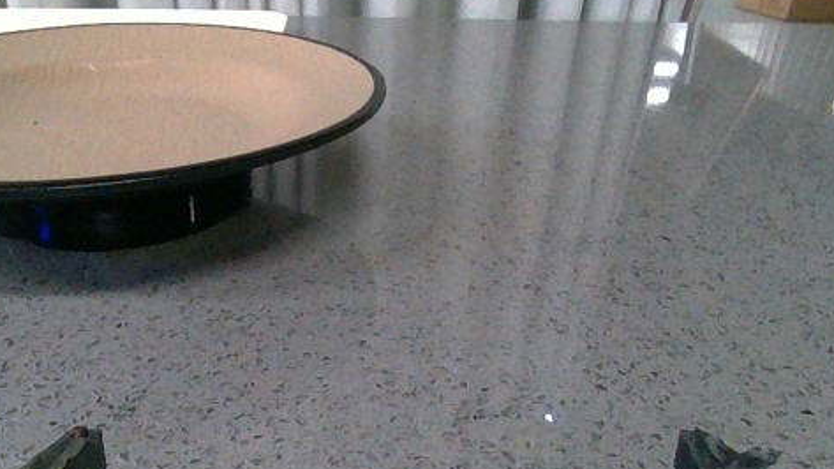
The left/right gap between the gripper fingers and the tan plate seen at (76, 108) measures 4.8 inches to the left.
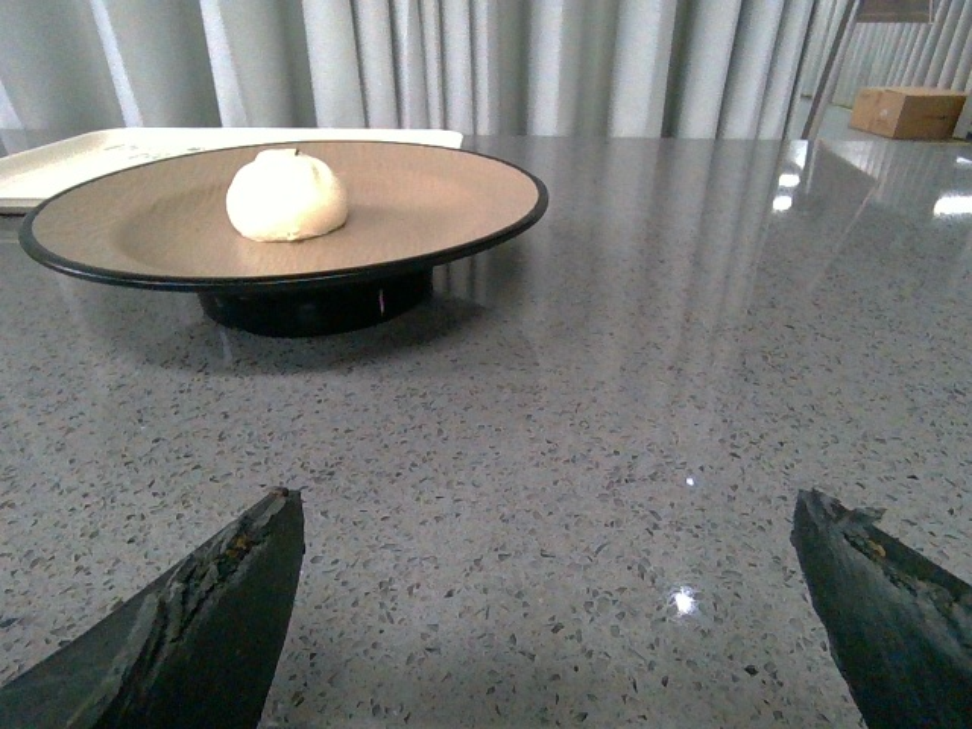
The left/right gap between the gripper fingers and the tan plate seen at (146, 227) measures 6.6 inches to the left.
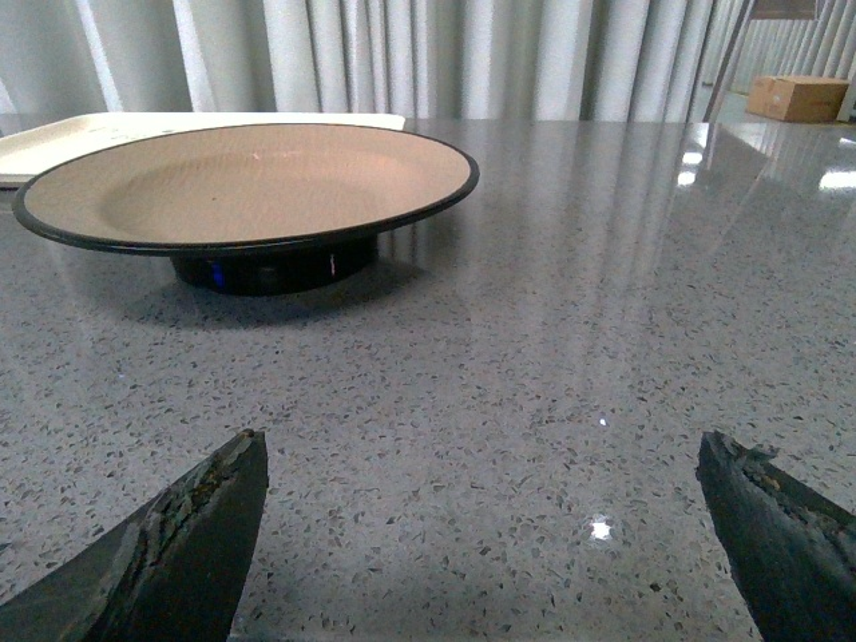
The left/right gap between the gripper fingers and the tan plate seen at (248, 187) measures 4.7 inches to the left.
